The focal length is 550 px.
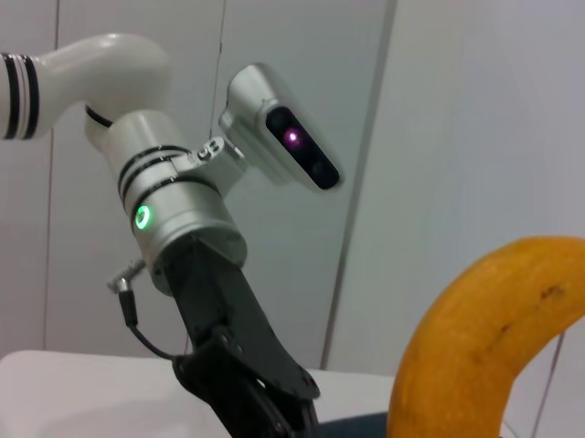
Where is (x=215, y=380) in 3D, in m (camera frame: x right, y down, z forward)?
(-0.043, 0.081, 0.285)

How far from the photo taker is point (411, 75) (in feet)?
3.340

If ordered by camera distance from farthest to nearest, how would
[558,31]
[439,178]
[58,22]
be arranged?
[58,22] → [439,178] → [558,31]

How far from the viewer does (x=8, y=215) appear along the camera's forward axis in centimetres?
143.3

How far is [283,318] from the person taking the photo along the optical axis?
4.977 feet

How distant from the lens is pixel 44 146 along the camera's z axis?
1399mm

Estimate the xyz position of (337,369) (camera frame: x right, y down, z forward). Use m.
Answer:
(0.094, 0.358, 1.341)

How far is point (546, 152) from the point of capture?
60.1cm

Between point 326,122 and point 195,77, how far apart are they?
0.346 metres

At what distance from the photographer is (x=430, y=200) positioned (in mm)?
875

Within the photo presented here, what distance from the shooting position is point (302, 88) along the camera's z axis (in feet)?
4.510

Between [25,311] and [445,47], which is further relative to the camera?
[25,311]

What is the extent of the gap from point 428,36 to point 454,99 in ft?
0.630

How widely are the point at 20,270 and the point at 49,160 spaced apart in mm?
311

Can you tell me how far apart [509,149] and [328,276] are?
86.6cm

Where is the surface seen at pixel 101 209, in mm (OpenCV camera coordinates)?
(-513, -31, 1449)

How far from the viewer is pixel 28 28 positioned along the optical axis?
134.3 cm

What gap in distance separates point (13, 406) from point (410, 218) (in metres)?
0.649

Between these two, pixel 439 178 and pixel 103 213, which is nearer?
pixel 439 178

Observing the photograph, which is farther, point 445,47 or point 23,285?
point 23,285

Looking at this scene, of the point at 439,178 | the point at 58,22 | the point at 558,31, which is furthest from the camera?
the point at 58,22

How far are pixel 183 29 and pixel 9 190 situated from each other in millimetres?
599

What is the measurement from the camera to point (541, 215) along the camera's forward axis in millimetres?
598
